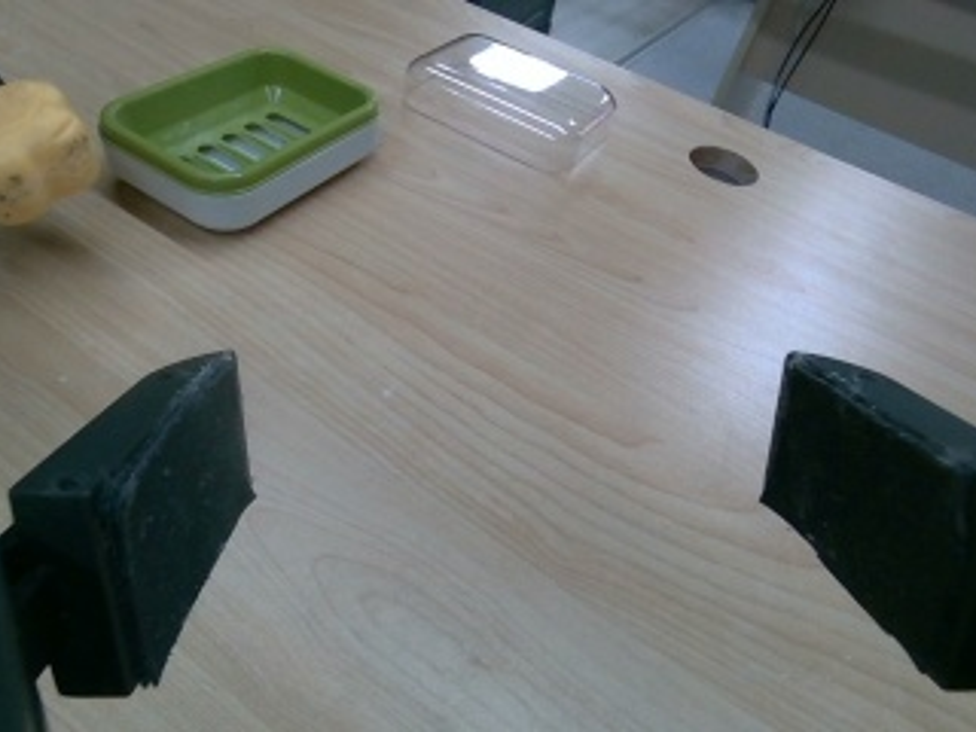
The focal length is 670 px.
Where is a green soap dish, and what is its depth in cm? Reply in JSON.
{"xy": [233, 135], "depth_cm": 36.8}
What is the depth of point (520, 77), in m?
0.451
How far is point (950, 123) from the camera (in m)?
1.255
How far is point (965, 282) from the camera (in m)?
0.406
